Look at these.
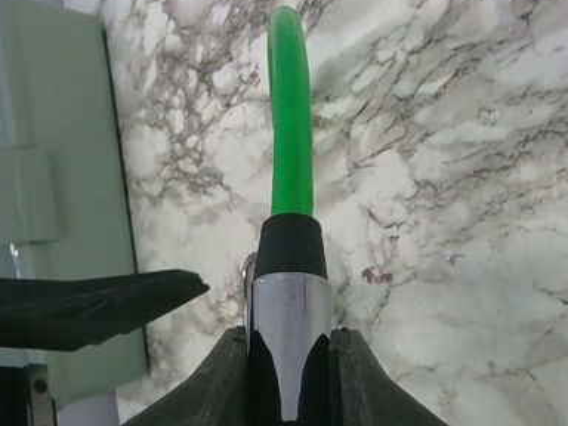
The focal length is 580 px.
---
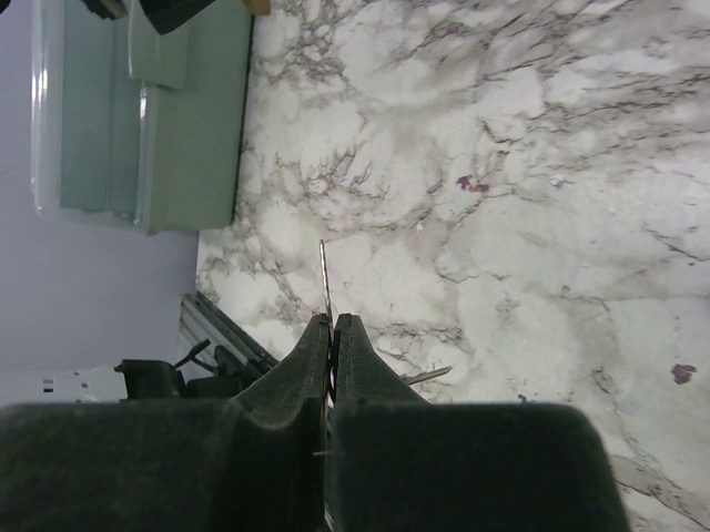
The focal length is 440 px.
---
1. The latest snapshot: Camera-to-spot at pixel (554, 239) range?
8.9 inches
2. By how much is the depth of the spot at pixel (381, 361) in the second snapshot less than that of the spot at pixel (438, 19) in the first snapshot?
7.1 inches
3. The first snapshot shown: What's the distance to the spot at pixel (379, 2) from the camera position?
12.3 inches
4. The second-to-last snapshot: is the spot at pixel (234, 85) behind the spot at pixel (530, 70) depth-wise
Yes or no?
Yes
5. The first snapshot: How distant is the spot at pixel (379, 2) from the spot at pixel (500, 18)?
3.1 inches
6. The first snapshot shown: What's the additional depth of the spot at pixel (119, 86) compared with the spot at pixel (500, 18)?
15.5 inches
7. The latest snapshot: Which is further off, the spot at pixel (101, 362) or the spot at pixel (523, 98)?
The spot at pixel (101, 362)
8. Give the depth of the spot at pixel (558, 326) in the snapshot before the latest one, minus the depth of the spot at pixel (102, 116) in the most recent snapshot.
-8.9 inches
